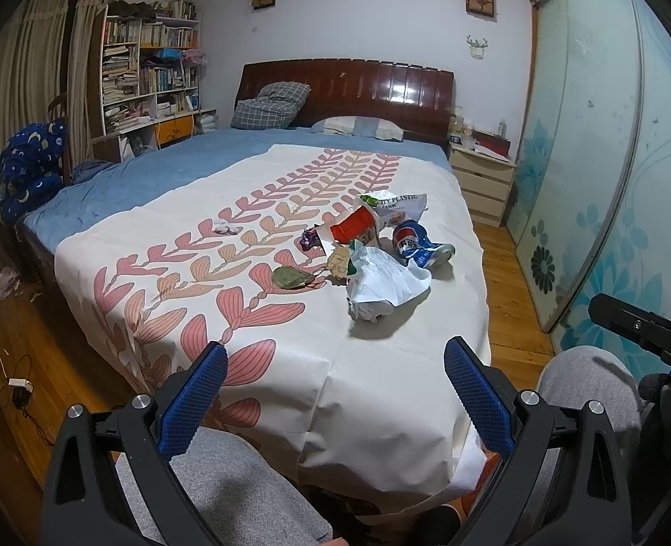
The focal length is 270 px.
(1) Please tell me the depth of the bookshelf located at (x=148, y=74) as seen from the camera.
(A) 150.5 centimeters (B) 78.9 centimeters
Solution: A
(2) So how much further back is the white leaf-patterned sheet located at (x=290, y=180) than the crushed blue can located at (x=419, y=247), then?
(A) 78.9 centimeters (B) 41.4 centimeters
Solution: B
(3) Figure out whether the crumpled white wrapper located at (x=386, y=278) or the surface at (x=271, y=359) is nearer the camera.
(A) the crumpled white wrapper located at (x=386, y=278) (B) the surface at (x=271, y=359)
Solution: B
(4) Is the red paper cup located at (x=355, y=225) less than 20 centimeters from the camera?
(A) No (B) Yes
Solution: A
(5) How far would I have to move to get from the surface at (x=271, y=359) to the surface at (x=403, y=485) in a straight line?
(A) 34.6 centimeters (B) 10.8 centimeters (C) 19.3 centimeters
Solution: C
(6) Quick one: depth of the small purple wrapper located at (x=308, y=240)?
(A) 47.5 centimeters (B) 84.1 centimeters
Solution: A
